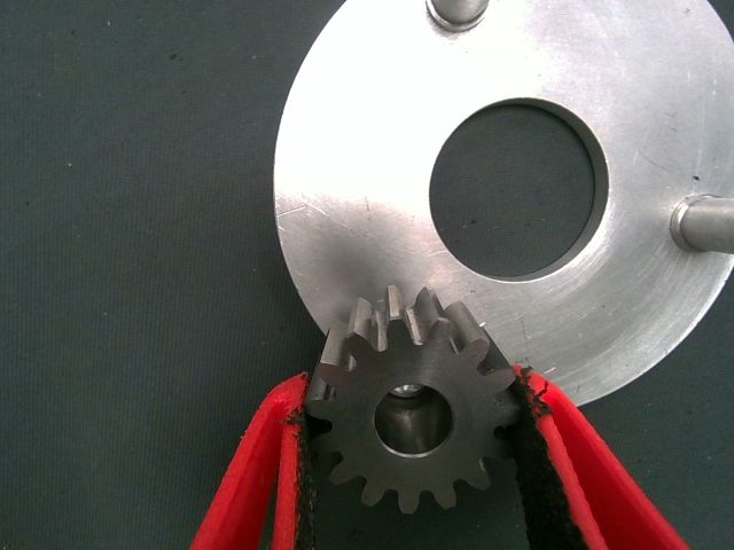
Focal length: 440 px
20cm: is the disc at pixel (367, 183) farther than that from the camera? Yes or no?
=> No
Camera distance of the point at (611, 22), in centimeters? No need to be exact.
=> Its depth is about 11cm.
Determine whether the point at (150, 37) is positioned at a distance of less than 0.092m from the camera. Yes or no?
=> No
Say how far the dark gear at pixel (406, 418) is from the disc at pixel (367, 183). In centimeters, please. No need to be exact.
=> About 6cm, straight-line.
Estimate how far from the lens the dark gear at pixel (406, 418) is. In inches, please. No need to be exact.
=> Somewhere near 4in.
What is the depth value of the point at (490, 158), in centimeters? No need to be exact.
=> I'd say 13cm.
